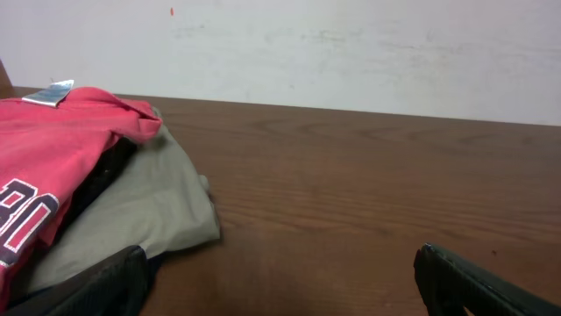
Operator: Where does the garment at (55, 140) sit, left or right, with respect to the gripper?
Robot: The answer is left.
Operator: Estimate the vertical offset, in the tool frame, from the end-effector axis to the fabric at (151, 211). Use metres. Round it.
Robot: Shift 0.07 m down.
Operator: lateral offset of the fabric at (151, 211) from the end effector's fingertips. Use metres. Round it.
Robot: Probably 0.11 m to the left.
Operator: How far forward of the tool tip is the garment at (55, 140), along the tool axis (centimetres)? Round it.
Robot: Approximately 12 cm.
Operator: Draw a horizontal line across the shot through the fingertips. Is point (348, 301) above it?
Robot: No.
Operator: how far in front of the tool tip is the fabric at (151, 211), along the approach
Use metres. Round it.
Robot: Looks like 0.12 m.
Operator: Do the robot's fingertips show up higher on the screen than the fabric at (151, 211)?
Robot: No.
